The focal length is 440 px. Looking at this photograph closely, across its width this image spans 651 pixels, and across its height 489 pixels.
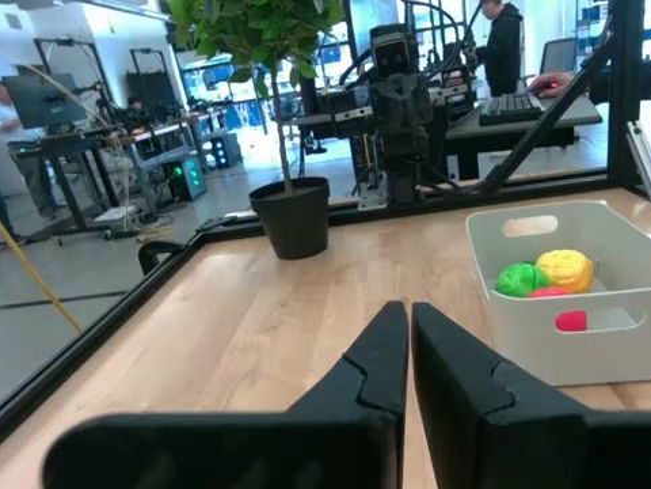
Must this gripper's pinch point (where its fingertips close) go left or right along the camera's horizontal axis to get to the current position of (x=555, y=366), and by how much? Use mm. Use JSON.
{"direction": "right", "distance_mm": 141}

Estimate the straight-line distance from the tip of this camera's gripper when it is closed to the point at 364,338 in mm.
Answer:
28

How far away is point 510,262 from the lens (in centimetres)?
45.6

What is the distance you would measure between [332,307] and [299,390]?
0.446 ft

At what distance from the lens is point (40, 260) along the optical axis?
13.166 feet

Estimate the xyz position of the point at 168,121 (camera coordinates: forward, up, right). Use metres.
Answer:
(4.818, 1.294, -1.631)

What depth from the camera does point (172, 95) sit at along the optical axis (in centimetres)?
491.3

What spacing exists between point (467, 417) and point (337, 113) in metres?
1.149

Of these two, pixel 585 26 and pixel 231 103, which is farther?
pixel 231 103

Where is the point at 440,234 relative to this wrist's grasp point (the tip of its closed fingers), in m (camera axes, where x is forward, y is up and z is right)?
(0.533, 0.035, 0.150)

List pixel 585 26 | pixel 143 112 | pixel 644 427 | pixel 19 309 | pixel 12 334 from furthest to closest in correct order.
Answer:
pixel 143 112 > pixel 585 26 > pixel 19 309 > pixel 12 334 > pixel 644 427

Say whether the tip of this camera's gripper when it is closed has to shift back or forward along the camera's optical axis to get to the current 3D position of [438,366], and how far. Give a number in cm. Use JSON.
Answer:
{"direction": "back", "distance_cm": 3.0}

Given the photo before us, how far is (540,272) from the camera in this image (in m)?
0.387

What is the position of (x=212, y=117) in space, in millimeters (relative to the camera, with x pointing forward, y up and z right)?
(5246, 1468, -1290)

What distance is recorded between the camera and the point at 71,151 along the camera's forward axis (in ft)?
13.167

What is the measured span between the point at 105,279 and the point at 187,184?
1.699 m

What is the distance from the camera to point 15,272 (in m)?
3.812

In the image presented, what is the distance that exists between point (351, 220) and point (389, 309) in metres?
0.659

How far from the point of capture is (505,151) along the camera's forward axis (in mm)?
1054

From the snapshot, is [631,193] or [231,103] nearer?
[631,193]

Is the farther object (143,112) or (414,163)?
(143,112)

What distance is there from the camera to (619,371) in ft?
0.950

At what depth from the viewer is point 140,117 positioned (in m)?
4.581

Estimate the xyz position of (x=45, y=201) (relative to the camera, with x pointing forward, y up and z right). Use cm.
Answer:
(427.0, 39.0, -253.8)

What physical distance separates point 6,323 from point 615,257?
10.992 feet

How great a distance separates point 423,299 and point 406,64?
1.046ft

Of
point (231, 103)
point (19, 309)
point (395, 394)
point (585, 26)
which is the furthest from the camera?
point (231, 103)
